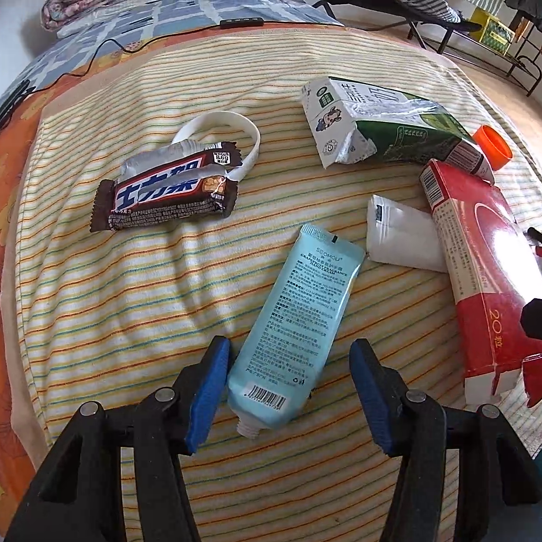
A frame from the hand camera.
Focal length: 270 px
What is the distance between the camera and the striped towel?
Options: 11.6cm | 7.1cm
11.6cm
What is the distance between the pale blue tube at column 292, row 331 and the striped towel at column 113, row 305, measured point to point?
Options: 13.1cm | 9.2cm
9.2cm
Could you tell me the width of the pale blue tube?
Options: 3.5cm | 6.8cm
3.5cm
What's the range from the camera to the pale blue tube?
Options: 11.6cm | 19.0cm | 50.8cm | 31.0cm
11.6cm
